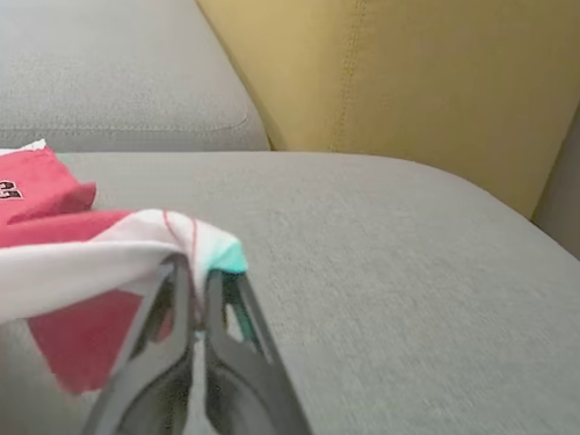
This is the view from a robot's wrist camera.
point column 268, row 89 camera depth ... 80.1cm.
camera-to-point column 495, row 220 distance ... 45.0cm.
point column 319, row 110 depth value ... 66.6cm.
